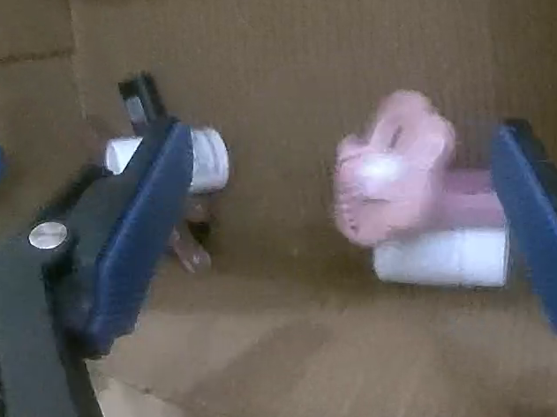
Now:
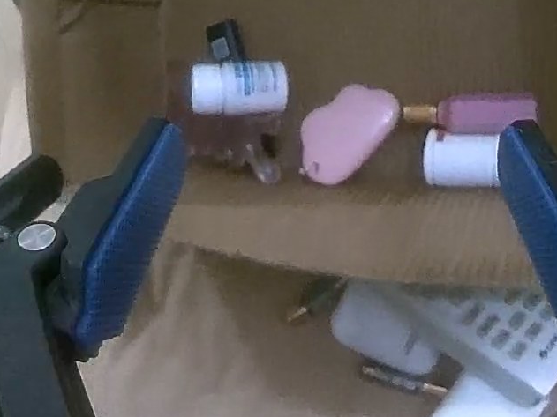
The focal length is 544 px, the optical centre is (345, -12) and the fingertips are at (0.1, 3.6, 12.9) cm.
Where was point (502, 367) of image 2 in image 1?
out of view
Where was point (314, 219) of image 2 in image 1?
[253, 327]
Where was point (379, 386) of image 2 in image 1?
out of view
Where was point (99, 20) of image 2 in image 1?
out of view
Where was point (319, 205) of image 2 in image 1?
[259, 310]
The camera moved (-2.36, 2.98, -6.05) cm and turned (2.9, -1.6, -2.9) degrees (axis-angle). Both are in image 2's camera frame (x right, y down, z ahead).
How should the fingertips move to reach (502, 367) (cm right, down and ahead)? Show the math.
Match in image 1: out of view, so can't triangulate
Estimated depth ≈ 16.6 cm
Right of the camera ≈ 6.1 cm
Down from the camera ≈ 14.6 cm
From the fingertips = (right, down, depth) - fingertips = (6.1, 14.6, 16.6) - (0.1, 3.6, 12.9) = (6.0, 11.0, 3.7) cm
Between the fingers? no
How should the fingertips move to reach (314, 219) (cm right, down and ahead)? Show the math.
Match in image 1: (253, 327)
Lens distortion: too large to triangulate
Estimated depth ≈ 21.2 cm
Right of the camera ≈ -1.3 cm
Down from the camera ≈ 9.6 cm
From the fingertips = (right, down, depth) - fingertips = (-1.3, 9.6, 21.2) - (0.1, 3.6, 12.9) = (-1.4, 6.0, 8.3) cm
Between the fingers? no
